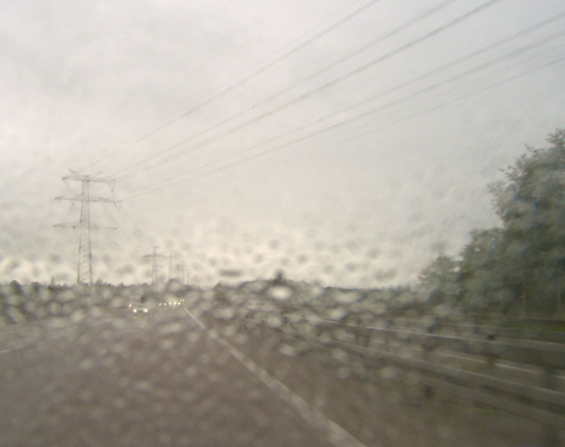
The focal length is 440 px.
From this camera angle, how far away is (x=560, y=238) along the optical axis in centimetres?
3632

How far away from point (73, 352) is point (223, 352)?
199 inches

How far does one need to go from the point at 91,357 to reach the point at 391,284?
156ft

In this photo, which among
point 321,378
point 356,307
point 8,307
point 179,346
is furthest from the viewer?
point 356,307

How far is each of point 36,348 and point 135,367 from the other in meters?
6.69

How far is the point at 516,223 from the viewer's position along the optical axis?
39050mm

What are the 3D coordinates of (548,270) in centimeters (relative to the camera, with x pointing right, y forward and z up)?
(1802, 3733, -392)

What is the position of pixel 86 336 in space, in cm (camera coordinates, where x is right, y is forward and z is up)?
(-973, 1976, -543)

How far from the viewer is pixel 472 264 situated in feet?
160

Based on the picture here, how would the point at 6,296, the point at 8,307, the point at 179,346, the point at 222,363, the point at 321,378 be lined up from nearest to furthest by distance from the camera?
the point at 321,378, the point at 222,363, the point at 179,346, the point at 8,307, the point at 6,296

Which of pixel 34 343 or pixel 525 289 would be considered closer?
pixel 34 343

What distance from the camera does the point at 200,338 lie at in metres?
18.5

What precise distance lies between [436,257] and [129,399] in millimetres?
50796

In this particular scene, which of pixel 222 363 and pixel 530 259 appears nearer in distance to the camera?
pixel 222 363

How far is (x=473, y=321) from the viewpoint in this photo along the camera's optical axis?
134 feet

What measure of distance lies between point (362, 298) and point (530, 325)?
29.4 m

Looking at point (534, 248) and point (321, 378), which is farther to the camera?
point (534, 248)

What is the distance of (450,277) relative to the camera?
52992 mm

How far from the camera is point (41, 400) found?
21.3 ft

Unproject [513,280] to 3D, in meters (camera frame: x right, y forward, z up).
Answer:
(16.81, 39.31, -4.88)

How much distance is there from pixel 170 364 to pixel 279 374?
3127 mm

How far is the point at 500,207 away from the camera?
1715 inches

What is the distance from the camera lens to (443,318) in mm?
45367
